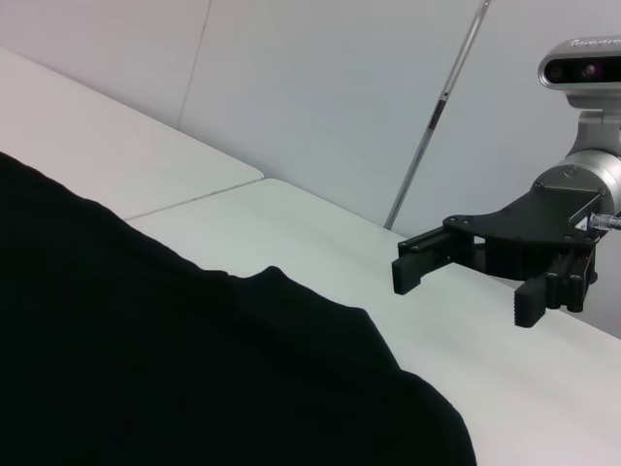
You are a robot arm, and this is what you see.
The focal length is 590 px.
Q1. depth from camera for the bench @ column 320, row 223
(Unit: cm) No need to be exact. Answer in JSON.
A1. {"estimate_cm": 80}

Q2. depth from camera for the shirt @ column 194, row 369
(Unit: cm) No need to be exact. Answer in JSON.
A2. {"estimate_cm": 41}

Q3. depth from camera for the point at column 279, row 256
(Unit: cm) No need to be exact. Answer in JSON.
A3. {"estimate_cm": 65}

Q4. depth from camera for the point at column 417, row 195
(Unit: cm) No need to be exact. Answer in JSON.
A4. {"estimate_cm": 87}

